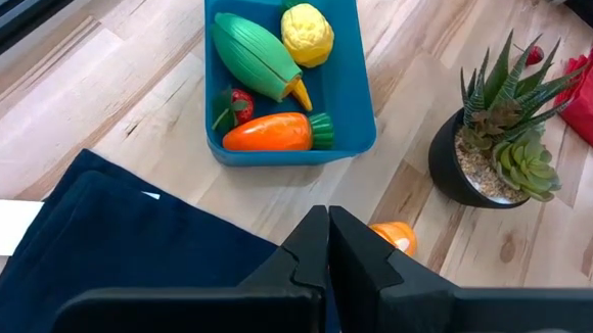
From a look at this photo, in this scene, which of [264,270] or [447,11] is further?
[447,11]

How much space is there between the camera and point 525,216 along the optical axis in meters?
0.366

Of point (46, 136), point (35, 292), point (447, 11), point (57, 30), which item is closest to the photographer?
point (35, 292)

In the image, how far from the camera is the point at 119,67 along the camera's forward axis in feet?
0.898

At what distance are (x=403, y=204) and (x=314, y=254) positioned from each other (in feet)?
0.893

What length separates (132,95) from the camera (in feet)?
0.891

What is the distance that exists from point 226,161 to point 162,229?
2.72 inches

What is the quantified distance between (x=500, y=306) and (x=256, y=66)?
0.256 metres

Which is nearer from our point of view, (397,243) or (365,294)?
(365,294)

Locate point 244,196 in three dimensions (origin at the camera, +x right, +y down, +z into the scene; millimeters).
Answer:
(-43, 25, 280)

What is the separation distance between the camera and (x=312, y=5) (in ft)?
1.051

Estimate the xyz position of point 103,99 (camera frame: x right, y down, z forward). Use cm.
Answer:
(-15.3, -5.3, 26.4)

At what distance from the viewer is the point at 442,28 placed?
1.309 ft

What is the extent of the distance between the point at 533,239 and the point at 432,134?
165mm

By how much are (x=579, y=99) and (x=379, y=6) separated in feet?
0.920

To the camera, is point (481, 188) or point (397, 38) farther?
point (397, 38)

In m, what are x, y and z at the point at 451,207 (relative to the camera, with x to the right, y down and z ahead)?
(0.160, 0.043, 0.339)

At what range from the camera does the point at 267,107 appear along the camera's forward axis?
29.9 cm

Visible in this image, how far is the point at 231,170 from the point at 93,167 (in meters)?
0.102

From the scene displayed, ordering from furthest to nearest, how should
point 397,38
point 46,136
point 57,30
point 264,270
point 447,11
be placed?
point 447,11 → point 397,38 → point 57,30 → point 46,136 → point 264,270

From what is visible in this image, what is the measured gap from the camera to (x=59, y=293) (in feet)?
0.725

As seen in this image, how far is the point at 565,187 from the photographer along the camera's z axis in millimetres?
396

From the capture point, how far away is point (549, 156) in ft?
0.939
